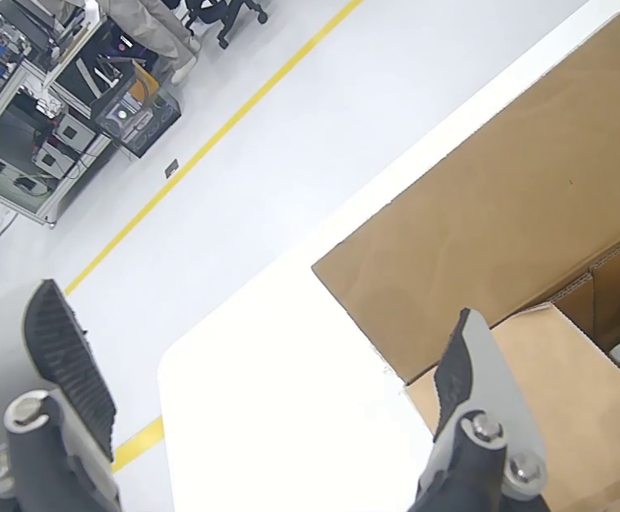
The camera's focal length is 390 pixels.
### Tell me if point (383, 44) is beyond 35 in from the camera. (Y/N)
Y.

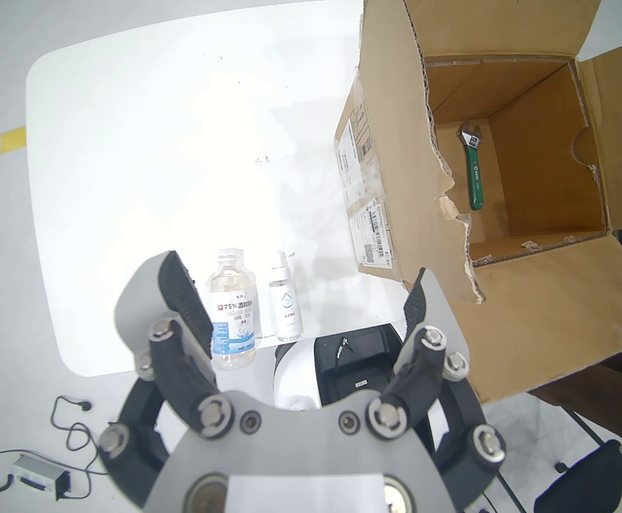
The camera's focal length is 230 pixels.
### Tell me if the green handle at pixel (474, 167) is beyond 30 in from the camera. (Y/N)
N.

